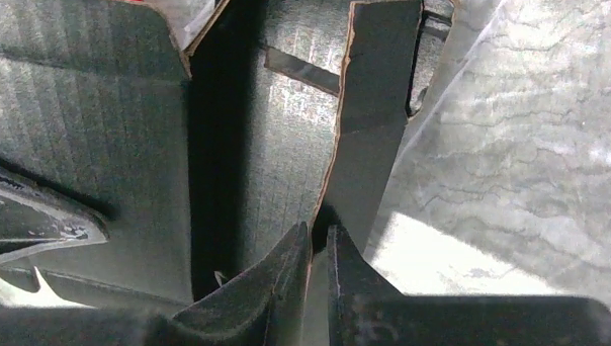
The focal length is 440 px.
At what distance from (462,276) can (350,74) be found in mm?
84

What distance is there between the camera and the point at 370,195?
0.484 feet

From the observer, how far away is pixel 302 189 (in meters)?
0.161

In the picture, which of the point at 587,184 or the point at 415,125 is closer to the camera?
the point at 587,184

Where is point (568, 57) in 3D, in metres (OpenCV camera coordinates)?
(0.071, -0.031, 0.113)

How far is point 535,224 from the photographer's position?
13.2 centimetres

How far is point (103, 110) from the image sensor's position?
139 mm

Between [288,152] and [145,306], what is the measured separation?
0.110 m

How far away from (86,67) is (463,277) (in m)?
0.139

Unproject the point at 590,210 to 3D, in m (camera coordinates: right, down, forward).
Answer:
(0.083, 0.011, 0.121)

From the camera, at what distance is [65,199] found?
16.3cm

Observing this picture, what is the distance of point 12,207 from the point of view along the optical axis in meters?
0.165

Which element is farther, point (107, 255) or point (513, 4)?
point (107, 255)

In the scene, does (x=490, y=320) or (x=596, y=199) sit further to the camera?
(x=596, y=199)

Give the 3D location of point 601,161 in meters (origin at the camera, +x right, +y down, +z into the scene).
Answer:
(0.082, -0.003, 0.116)

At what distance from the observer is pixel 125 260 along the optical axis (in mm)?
187

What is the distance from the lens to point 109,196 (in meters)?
0.163

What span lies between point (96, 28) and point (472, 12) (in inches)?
4.10

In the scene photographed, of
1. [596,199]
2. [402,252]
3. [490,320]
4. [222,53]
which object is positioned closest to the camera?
[490,320]

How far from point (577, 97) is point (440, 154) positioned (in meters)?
0.043

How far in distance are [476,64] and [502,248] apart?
6.0 centimetres

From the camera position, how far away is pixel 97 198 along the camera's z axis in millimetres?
165

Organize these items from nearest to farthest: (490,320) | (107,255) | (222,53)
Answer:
(490,320)
(222,53)
(107,255)
